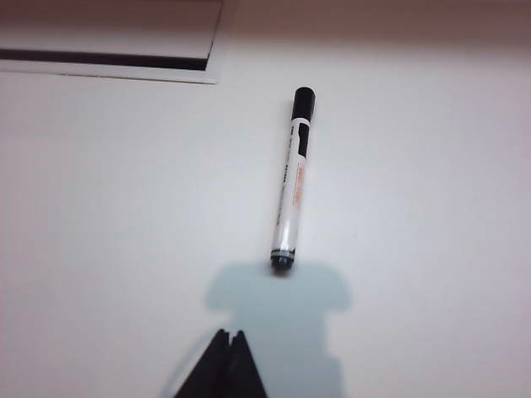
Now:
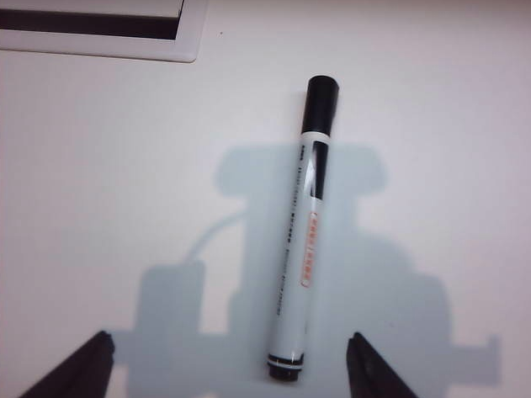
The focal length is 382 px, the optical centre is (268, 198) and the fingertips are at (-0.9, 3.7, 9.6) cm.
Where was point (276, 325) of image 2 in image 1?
[276, 231]
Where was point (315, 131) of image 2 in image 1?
[301, 117]
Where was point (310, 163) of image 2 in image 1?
[297, 135]
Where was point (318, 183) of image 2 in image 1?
[303, 147]
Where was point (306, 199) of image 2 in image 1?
[295, 156]
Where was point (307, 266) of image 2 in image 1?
[297, 195]
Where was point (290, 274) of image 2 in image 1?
[286, 199]
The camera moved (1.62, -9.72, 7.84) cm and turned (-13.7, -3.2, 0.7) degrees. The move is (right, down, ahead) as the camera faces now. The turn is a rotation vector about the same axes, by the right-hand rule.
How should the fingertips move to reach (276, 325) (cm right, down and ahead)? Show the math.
Same point in image 1: (276, 231)
Lens distortion: small
Corrected for the turn = (276, 231) rotated by (13.7, 3.2, -0.7) degrees = (297, 139)
Parallax in y = 139 − 325 = -186 px
Pixels from centre = 139 − 198 = -59 px
Depth = (focal length × move down − pixels from centre × move ahead) ÷ parallax = (382 × (-9.72) − (-59) × 7.84) ÷ (-186) = (-3713.04 − (-462.56)) ÷ (-186) = -3250.48 ÷ (-186) = 17.5 cm
Right of the camera = (x − centre x) × depth ÷ focal length = (276 − 268) × 17.5 ÷ 382 = 0.4 cm
Down from the camera = (y − centre y) × depth ÷ focal length = (325 − 198) × 17.5 ÷ 382 = 5.8 cm
Offset = (right, down, depth) − fingertips = (0.4, 5.8, 17.5) − (-0.9, 3.7, 9.6) = (1.3, 2.1, 7.9) cm
Between the fingers? no
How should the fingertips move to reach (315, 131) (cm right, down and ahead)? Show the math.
Same point in image 1: (301, 117)
Lens distortion: small
Corrected for the turn = (301, 117) rotated by (13.7, 3.2, -0.7) degrees = (325, 13)
Parallax in y = 13 − 131 = -118 px
Pixels from centre = 13 − 198 = -185 px
Depth = (focal length × move down − pixels from centre × move ahead) ÷ parallax = (382 × (-9.72) − (-185) × 7.84) ÷ (-118) = (-3713.04 − (-1450.4)) ÷ (-118) = -2262.64 ÷ (-118) = 19.2 cm
Right of the camera = (x − centre x) × depth ÷ focal length = (315 − 268) × 19.2 ÷ 382 = 2.4 cm
Down from the camera = (y − centre y) × depth ÷ focal length = (131 − 198) × 19.2 ÷ 382 = -3.4 cm
Offset = (right, down, depth) − fingertips = (2.4, -3.4, 19.2) − (-0.9, 3.7, 9.6) = (3.3, -7.1, 9.6) cm
Between the fingers? no
